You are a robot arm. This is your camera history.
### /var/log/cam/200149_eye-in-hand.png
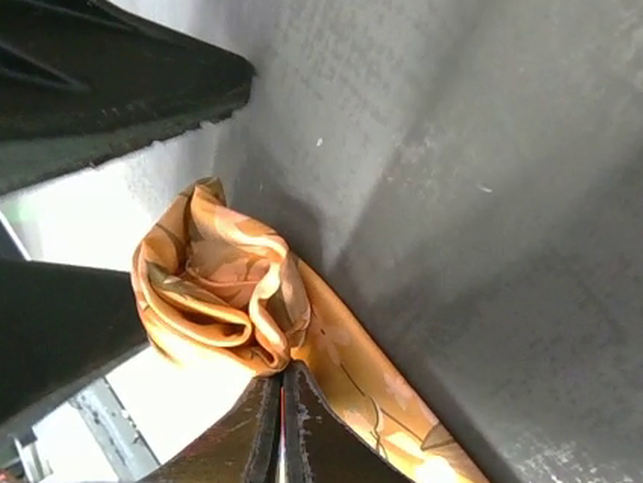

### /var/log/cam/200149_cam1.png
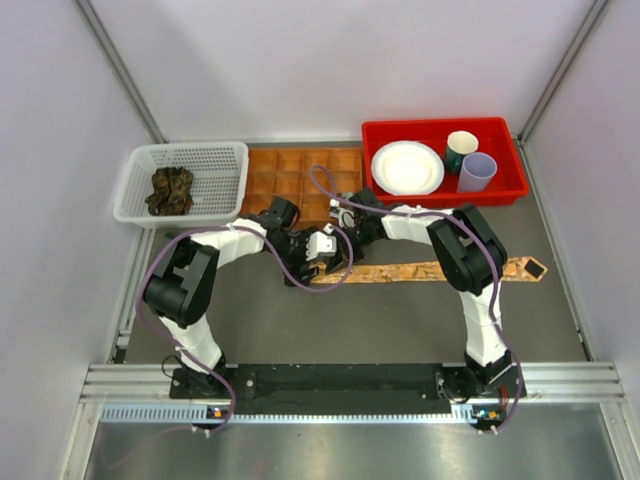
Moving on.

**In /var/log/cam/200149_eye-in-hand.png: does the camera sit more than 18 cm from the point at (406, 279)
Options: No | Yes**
No

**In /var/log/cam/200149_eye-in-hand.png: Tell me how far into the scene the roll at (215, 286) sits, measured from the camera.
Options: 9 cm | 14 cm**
14 cm

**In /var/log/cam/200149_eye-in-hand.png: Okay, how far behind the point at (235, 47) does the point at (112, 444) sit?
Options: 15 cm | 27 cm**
27 cm

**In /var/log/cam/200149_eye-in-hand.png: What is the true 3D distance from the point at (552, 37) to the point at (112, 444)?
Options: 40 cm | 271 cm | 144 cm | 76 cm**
40 cm

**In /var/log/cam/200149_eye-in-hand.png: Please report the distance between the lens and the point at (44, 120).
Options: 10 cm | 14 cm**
10 cm

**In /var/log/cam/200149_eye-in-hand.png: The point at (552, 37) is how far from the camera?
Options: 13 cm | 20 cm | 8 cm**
8 cm

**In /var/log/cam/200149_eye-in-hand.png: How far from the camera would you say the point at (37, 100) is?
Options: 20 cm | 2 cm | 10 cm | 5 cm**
10 cm

